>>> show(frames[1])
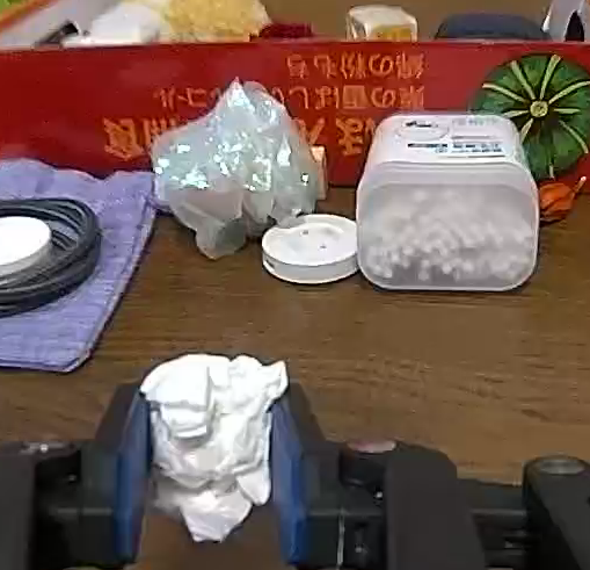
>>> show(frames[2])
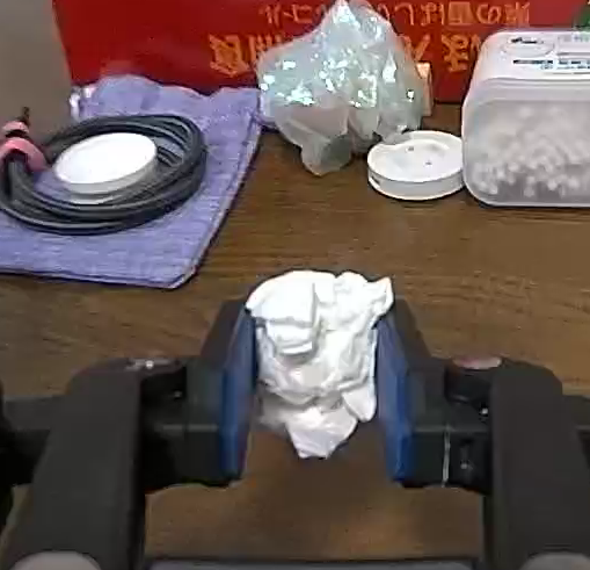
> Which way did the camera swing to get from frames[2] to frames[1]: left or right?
Right.
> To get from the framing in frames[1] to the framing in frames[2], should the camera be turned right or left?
Left.
